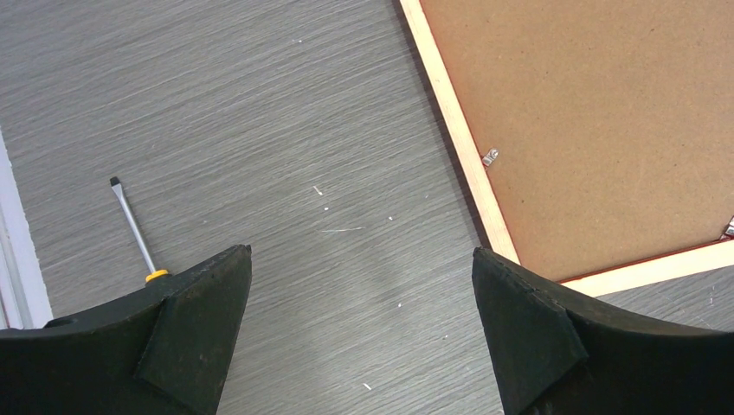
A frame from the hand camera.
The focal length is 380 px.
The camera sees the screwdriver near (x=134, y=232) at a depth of 0.317 m.
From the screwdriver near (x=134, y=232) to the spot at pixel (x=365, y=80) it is 0.242 m.
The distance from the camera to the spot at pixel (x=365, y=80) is 0.342 m.
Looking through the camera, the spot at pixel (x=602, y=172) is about 0.308 m away.
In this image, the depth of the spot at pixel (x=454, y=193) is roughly 0.325 m.
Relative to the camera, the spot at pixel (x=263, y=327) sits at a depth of 0.307 m.
